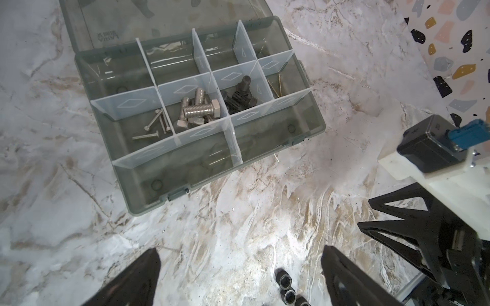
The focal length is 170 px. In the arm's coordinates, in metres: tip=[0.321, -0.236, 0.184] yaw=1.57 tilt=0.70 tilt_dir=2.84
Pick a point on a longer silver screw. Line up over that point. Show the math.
Longer silver screw: at (196, 111)
Where the gripper would land: (212, 220)
Gap right in the image: about -0.028 m
Gap up in the image: about 0.141 m
Image right, in the arm's axes = (cos(yaw), sin(yaw)) = (cos(1.57), sin(1.57)) = (0.001, 1.000)
Image up, in the arm's axes = (-sin(yaw), cos(yaw)) = (-1.000, 0.001)
Move = gap right * image right + gap up * image up = -0.028 * (0.001, 1.000) + 0.141 * (-1.000, 0.001) = (-0.141, -0.028) m
Target = tip + move = (0.321, -0.236) + (-0.141, -0.028) = (0.180, -0.264) m
Length of the move = sqrt((-0.141)^2 + (-0.028)^2) = 0.144 m
Lined up to begin with (within 0.02 m)? 0.144 >= 0.02, so no
